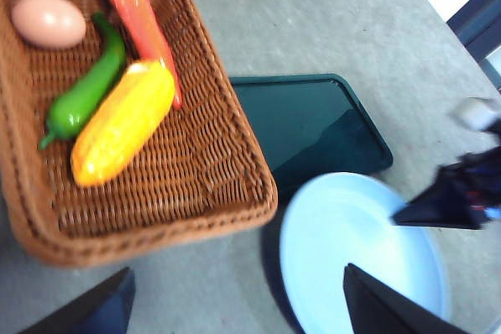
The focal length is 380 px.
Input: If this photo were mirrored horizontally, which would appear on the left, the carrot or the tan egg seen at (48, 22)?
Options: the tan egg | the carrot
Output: the carrot
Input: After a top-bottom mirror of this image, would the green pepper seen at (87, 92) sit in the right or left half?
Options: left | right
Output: left
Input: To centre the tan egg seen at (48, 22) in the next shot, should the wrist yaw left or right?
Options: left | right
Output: left
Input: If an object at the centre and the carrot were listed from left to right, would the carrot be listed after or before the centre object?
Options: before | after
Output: before
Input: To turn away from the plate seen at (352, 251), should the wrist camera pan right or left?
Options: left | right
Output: left
